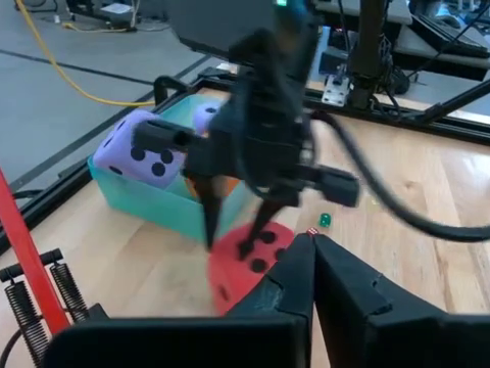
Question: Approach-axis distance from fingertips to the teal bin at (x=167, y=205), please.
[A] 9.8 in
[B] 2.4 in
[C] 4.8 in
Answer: A

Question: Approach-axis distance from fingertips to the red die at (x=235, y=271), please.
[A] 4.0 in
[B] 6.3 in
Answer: B

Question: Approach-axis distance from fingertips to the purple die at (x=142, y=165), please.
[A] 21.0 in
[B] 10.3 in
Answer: B

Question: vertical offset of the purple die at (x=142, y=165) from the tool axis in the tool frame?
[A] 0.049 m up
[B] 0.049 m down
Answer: B

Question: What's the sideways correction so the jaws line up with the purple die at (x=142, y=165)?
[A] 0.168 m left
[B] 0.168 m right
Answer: A

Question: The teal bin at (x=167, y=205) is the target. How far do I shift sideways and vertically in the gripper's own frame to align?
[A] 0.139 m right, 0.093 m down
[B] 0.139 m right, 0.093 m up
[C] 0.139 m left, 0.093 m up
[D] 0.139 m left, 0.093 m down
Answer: D

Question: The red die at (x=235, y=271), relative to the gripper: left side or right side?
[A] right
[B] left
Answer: B

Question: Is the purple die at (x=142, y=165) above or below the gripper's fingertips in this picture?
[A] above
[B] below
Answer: A

